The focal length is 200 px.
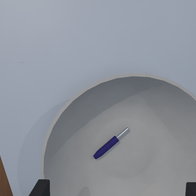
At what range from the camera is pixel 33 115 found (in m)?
0.238

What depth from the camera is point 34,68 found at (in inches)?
9.18

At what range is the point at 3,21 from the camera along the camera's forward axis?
227 millimetres

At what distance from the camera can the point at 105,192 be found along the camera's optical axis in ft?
0.789

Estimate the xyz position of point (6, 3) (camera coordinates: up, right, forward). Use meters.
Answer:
(0.102, -0.100, 0.225)

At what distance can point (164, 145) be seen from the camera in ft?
0.803

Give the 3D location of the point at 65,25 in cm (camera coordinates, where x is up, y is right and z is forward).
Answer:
(8.1, -3.6, 23.1)

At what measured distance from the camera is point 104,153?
23.6cm

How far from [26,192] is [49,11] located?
0.696 feet

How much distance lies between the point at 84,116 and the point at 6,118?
0.301ft

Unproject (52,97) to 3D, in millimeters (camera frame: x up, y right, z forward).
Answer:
(0, -52, 237)

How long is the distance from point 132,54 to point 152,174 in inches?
5.79

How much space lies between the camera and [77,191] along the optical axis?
0.225 m

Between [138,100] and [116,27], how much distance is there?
88 millimetres

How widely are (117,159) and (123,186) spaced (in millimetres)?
34

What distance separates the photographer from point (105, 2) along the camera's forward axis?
231 mm

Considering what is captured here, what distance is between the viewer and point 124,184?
0.810 feet

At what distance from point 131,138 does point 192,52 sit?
127 mm
